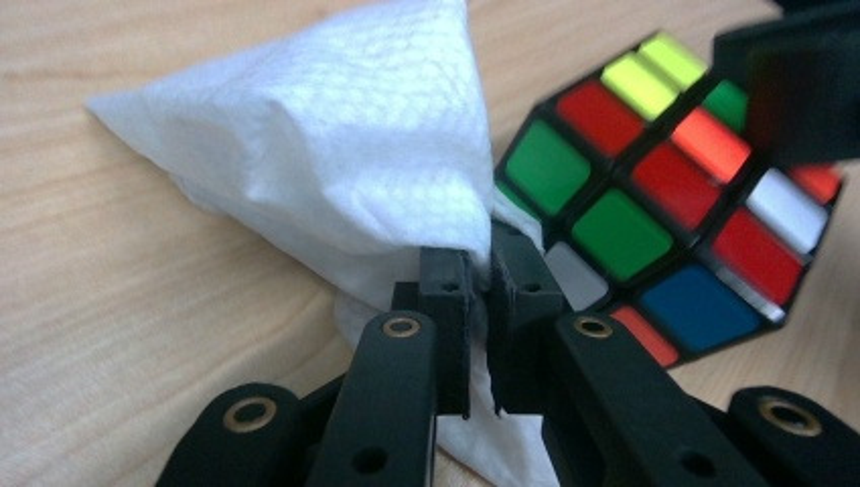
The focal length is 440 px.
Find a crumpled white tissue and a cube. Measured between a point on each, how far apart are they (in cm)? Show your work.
Crumpled white tissue: at (335, 153), depth ≈ 7.0 cm
Cube: at (617, 234), depth ≈ 9.6 cm
Difference in the image plane ≈ 5.7 cm
Depth difference = 9.6 − 7.0 = 2.6 cm
Distance = √(difference in the image plane² + depth difference²) = √(5.7² + 2.6²) = 6.3 cm
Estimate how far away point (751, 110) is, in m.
0.090
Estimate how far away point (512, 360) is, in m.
0.075
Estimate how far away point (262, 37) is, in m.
0.150
